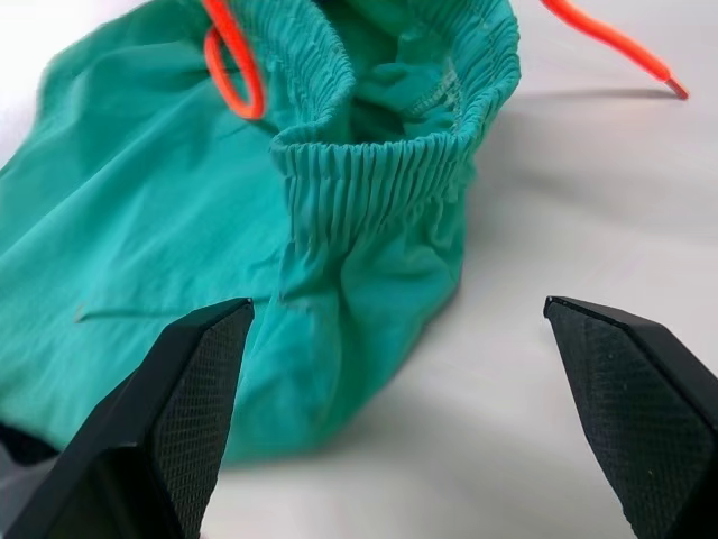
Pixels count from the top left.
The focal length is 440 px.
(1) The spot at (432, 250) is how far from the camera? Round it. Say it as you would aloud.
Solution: Thirteen centimetres
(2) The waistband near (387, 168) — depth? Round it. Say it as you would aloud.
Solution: Ten centimetres
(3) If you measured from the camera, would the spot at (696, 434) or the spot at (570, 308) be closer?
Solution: The spot at (696, 434)
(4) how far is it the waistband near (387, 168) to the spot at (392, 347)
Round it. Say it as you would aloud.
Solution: Five centimetres
